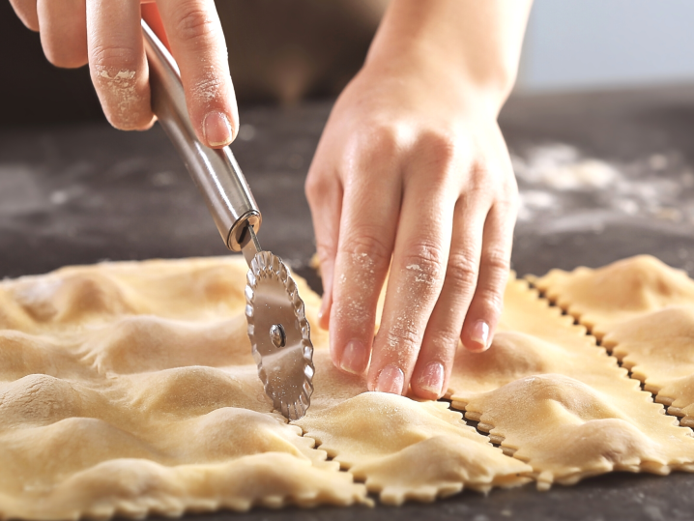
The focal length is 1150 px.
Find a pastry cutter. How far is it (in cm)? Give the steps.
Location: (241, 235)
Edge pixels: (142, 20), (307, 406)
Size in pixels = √((307 - 142)² + (406 - 20)²) = 420 px
Real size ≈ 12.8 cm
Depth = focal length × real size / size in pixels = 1150 × 12.8 / 420 = 35.0 cm
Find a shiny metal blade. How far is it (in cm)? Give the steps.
Location: (278, 334)
Edge pixels: (263, 251), (296, 418)
Size in pixels = √((296 - 263)² + (418 - 251)²) = 170 px
Real size ≈ 5.2 cm
Depth = focal length × real size / size in pixels = 1150 × 5.2 / 170 = 35.2 cm
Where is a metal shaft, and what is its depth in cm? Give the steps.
Location: (196, 154)
Edge pixels: (142, 20), (258, 248)
Size in pixels = √((258 - 142)² + (248 - 20)²) = 256 px
Real size ≈ 7.8 cm
Depth = focal length × real size / size in pixels = 1150 × 7.8 / 256 = 35.0 cm
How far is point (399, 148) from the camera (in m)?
0.403
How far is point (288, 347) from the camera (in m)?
0.351
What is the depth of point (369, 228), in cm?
38.7
